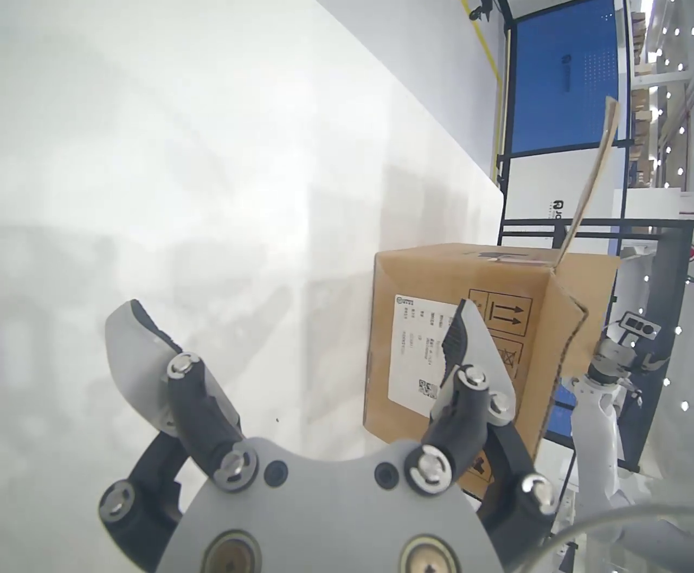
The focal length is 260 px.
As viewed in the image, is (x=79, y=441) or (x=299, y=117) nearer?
(x=79, y=441)

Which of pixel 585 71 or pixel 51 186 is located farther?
pixel 585 71

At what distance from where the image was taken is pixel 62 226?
0.11 meters

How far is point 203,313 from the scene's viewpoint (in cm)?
16.4

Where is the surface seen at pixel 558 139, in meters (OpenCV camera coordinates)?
(2.252, -1.505, 2.413)

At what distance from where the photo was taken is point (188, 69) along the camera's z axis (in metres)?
0.13

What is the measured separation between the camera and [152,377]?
0.263 feet

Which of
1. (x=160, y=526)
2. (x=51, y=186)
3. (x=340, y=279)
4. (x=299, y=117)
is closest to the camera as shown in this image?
(x=160, y=526)

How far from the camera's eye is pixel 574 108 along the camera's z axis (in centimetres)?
229.2

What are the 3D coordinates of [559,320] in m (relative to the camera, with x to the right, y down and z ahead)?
(0.156, 0.020, 0.170)

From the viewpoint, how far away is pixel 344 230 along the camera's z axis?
255mm

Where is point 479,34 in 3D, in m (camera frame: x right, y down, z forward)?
(1.300, -2.260, 2.100)

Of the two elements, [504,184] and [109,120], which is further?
[504,184]

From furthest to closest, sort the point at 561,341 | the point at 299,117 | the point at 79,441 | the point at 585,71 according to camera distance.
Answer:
the point at 585,71 → the point at 299,117 → the point at 561,341 → the point at 79,441

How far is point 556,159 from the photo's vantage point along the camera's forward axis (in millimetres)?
2435

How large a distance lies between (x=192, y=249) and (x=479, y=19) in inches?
132.03

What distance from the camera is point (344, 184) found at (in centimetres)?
24.5

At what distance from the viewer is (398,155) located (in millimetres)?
303

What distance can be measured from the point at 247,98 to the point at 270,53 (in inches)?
1.52

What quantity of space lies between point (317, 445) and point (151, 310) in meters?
0.23

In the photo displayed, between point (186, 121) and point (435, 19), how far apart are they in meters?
2.31

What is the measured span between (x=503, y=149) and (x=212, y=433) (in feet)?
12.18

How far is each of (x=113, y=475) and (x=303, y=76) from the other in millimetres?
290
